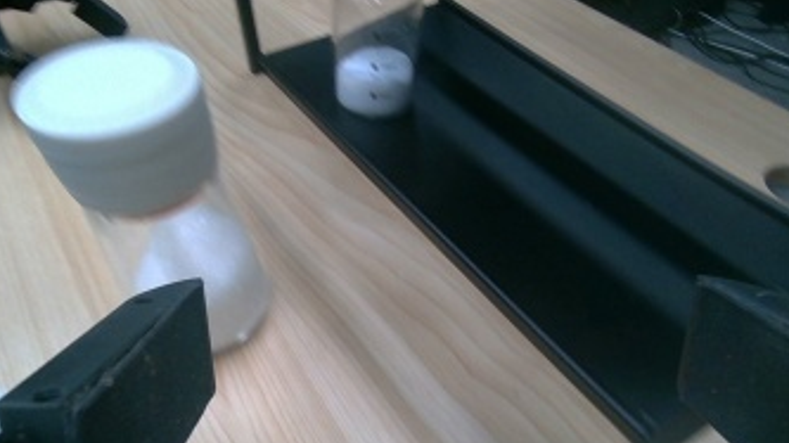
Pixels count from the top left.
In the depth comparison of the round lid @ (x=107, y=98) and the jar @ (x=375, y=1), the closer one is the round lid.
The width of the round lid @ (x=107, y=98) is 0.052 m.
